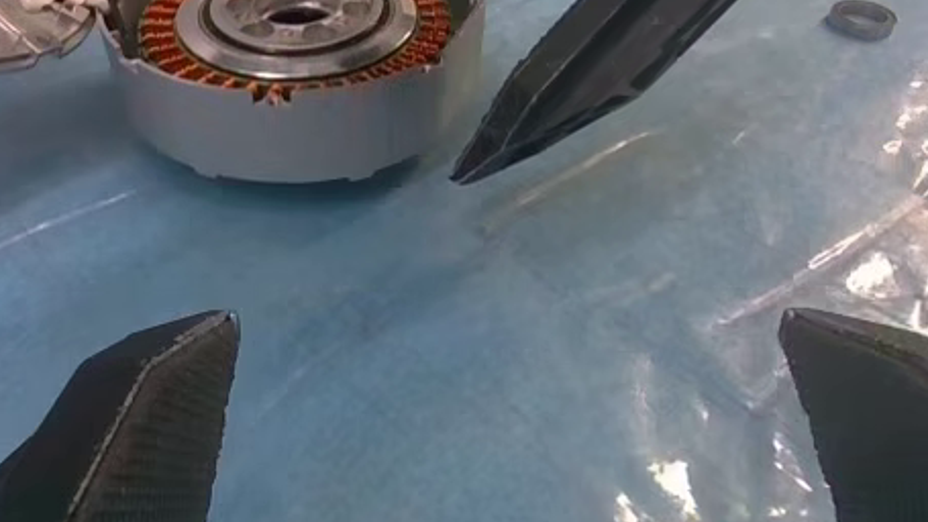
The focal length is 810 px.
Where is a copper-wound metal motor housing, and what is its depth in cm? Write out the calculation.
Position in the image: (280, 100)
Opposite edges: (104, 41), (481, 56)
Size in pixels = sqrt((481 - 104)^2 + (56 - 41)^2) = 377 px
Physical size: about 8.9 cm
Depth = focal length * physical size / size in pixels = 810 * 8.9 / 377 = 19.1 cm
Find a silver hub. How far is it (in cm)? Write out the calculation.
Position in the image: (284, 19)
Opposite edges: (176, 20), (417, 20)
Size in pixels = 417 - 176 = 241 px
Physical size: about 5.8 cm
Depth = focal length * physical size / size in pixels = 810 * 5.8 / 241 = 19.5 cm
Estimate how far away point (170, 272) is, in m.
0.181
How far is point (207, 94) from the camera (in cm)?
17.4
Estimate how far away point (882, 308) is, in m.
0.175
